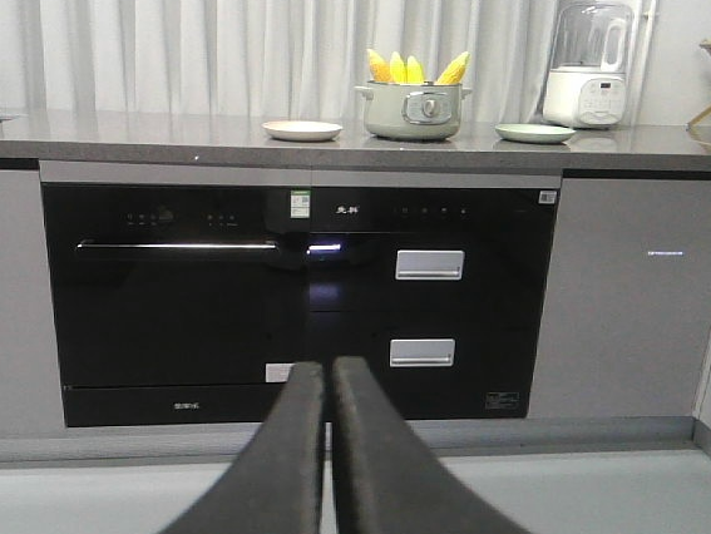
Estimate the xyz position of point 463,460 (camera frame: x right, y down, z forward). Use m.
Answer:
(0.281, 0.506, 1.666)

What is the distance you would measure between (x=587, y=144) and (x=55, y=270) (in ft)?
4.27

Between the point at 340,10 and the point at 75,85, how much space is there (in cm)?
83.9

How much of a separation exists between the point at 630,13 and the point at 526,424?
3.936 ft

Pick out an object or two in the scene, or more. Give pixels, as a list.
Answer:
- counter (128,133)

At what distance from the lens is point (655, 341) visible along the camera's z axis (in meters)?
1.65

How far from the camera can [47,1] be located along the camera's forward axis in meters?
1.76

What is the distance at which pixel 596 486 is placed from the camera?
1.60m

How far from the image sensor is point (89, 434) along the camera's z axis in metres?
1.52

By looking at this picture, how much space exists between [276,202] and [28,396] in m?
0.75

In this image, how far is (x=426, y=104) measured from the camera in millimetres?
1435

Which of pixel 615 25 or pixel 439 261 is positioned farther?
pixel 615 25

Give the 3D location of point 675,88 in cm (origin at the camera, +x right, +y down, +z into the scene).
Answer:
(103.9, -58.4, 206.5)

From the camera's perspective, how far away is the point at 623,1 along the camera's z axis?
6.327 feet

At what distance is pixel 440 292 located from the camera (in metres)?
1.53

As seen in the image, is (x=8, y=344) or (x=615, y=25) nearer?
(x=8, y=344)

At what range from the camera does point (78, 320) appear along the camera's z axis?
140.2 centimetres

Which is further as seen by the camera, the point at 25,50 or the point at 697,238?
the point at 25,50
